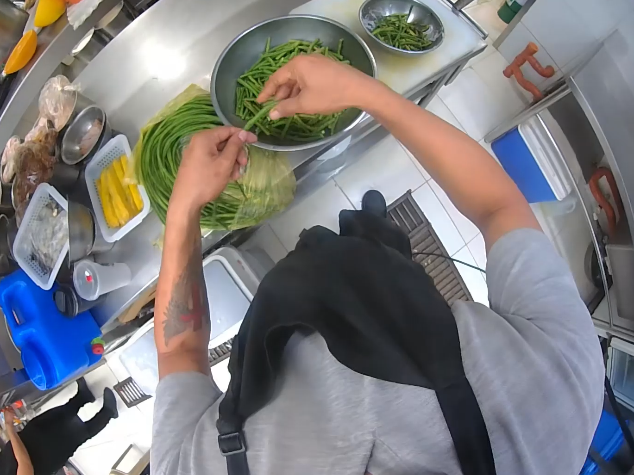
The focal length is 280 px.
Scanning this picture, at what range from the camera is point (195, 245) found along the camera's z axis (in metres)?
0.341

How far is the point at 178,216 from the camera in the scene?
0.999 ft

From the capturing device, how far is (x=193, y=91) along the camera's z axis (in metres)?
0.561

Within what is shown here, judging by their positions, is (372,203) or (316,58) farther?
(372,203)

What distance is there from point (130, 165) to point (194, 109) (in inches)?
7.55

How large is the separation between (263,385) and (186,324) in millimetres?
175

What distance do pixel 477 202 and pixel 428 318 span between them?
15.1 cm

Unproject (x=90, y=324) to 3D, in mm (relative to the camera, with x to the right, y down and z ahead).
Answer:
(-618, 247, 571)

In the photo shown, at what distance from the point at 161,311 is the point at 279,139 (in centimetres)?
39.0

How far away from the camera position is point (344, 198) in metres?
1.399

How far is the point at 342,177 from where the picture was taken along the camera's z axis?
1.368m

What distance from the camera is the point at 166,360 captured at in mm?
342

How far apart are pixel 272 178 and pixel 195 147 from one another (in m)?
0.251

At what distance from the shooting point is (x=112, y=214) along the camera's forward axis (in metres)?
0.521

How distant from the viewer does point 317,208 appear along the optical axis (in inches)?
56.08

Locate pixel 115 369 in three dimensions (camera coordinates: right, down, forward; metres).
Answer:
(-1.452, 0.987, 1.517)

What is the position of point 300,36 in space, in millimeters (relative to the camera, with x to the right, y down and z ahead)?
(-26, -435, 501)

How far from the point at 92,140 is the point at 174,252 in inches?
22.14

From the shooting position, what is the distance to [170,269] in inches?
12.75
